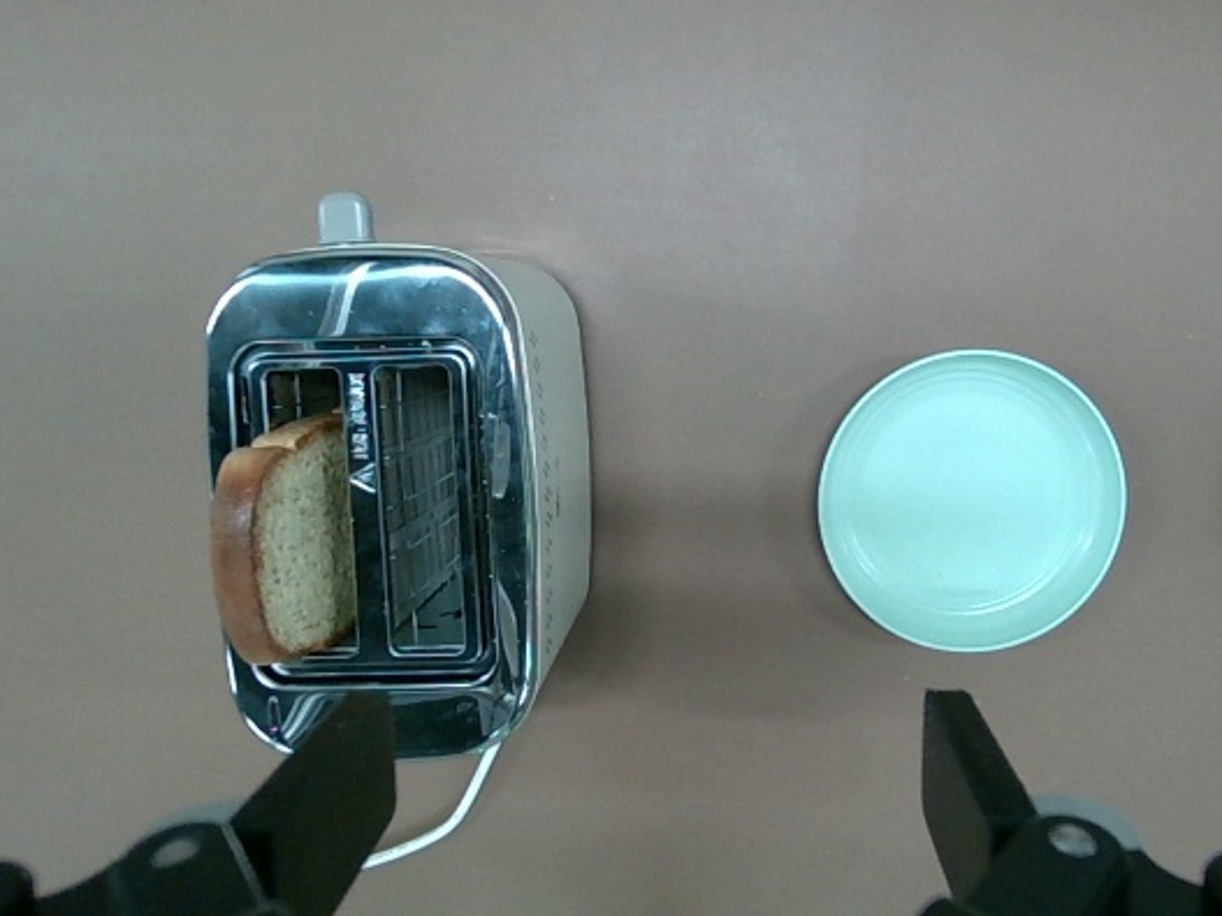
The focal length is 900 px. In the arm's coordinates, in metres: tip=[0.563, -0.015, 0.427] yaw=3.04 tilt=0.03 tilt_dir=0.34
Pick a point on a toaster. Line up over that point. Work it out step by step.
Toaster: at (446, 353)
Where the gripper would land: (723, 397)
Gap right in the picture ~ -0.121 m
Gap up in the picture ~ 0.047 m
Picture right, in the arm's axes = (cos(yaw), sin(yaw)) = (cos(3.04), sin(3.04)) = (-0.995, 0.101)
Picture up, in the arm's axes = (-sin(yaw), cos(yaw)) = (-0.101, -0.995)
Move = gap right * picture right + gap up * picture up = -0.121 * (-0.995, 0.101) + 0.047 * (-0.101, -0.995) = (0.116, -0.059) m
Goal = tip + move = (0.563, -0.015) + (0.116, -0.059) = (0.679, -0.074) m
Distance to move = sqrt(0.116**2 + (-0.059)**2) = 0.130 m
Lined up to begin with (within 0.02 m)? 0.130 >= 0.02, so no
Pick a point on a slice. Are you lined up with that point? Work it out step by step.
Slice: at (281, 509)
Where the gripper would land: (723, 397)
Gap right in the picture ~ -0.188 m
Gap up in the picture ~ -0.018 m
Picture right, in the arm's axes = (cos(yaw), sin(yaw)) = (cos(3.04), sin(3.04)) = (-0.995, 0.101)
Picture up, in the arm's axes = (-sin(yaw), cos(yaw)) = (-0.101, -0.995)
Move = gap right * picture right + gap up * picture up = -0.188 * (-0.995, 0.101) + (-0.018) * (-0.101, -0.995) = (0.189, -0.001) m
Goal = tip + move = (0.563, -0.015) + (0.189, -0.001) = (0.752, -0.016) m
Distance to move = sqrt(0.189**2 + (-0.001)**2) = 0.189 m
Lined up (within 0.02 m)? 0.189 >= 0.02, so no
